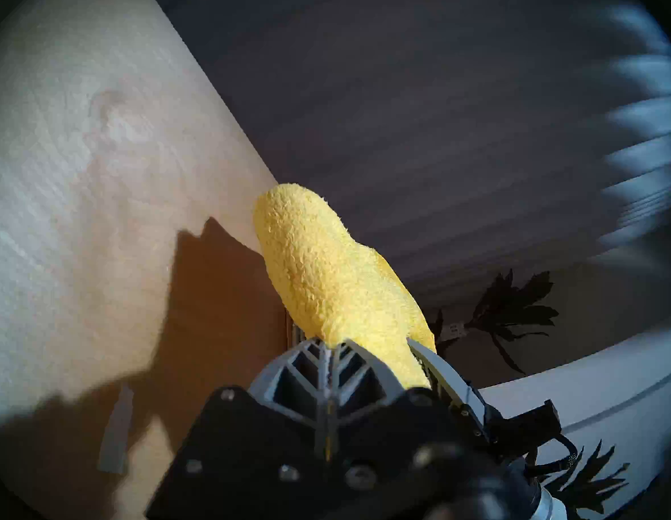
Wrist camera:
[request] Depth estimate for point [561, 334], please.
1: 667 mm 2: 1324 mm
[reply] 2
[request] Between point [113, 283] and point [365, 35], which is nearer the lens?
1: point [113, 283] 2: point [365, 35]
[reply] 1
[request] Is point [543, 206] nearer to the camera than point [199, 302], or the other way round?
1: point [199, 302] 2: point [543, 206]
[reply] 1
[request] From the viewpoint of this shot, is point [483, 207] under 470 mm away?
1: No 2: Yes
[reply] 1
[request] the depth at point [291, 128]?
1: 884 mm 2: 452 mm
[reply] 1
